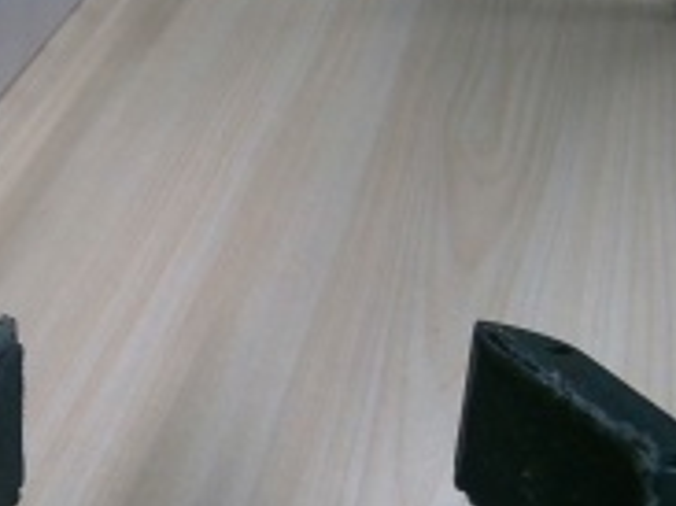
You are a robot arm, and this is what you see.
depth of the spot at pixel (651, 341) 25.0cm
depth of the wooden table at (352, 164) 25.7cm
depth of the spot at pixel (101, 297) 19.7cm
